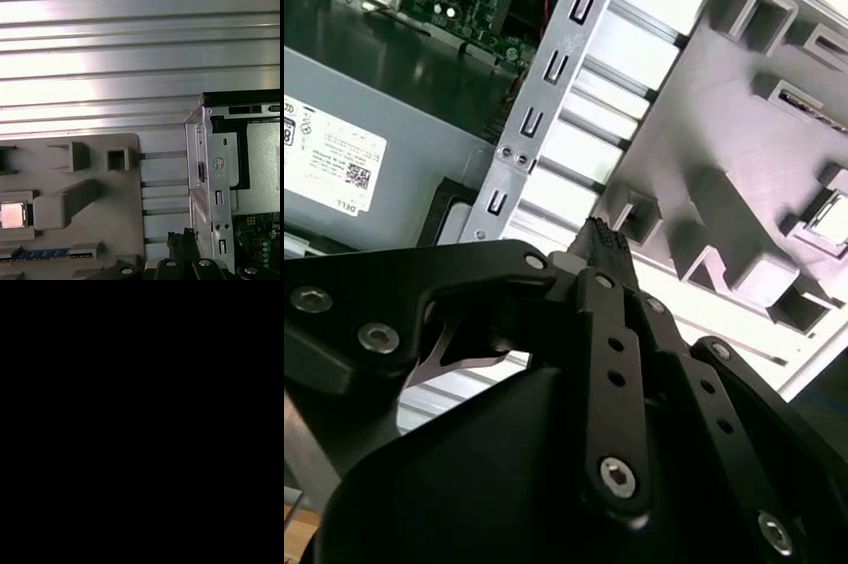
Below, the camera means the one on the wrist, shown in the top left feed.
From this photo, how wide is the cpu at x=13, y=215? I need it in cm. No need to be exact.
Around 3 centimetres across.
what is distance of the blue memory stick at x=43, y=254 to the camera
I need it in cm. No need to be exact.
It's 35 centimetres away.
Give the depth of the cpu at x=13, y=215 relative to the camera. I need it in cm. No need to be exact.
Close to 35 centimetres.
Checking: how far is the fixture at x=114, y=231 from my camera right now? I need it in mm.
Roughly 368 millimetres from the viewpoint.
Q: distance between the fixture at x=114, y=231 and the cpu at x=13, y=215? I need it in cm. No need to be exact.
Straight line: 14 centimetres.
